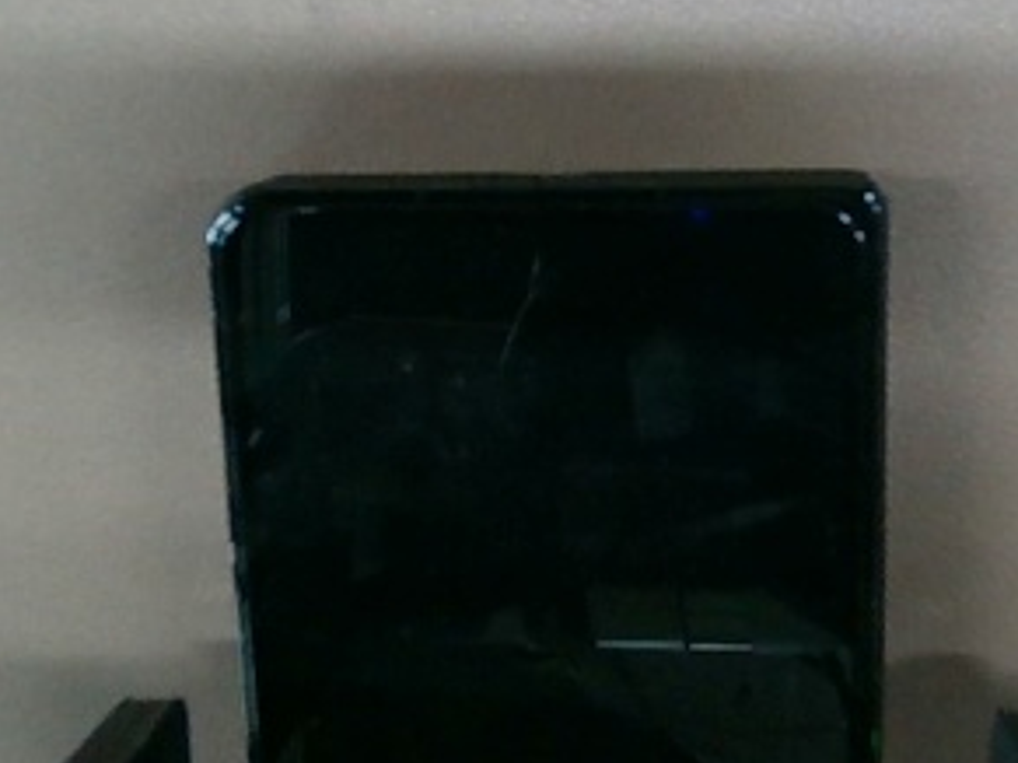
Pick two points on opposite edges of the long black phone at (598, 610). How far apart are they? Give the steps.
Actual span ≈ 7.0 cm
Endpoints: (239, 610), (883, 610)
Span in the image = 883 - 239 = 644 px
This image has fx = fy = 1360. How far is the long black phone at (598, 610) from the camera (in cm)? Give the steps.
Depth = focal length × actual span / span in the image = 1360 × 7.0 / 644 = 14.8 cm
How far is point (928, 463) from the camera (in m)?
0.154
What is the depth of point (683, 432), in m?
0.142
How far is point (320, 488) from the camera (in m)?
0.144
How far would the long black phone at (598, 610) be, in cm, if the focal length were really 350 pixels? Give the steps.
Depth = focal length × actual span / span in the image = 350 × 7.0 / 644 = 3.8 cm
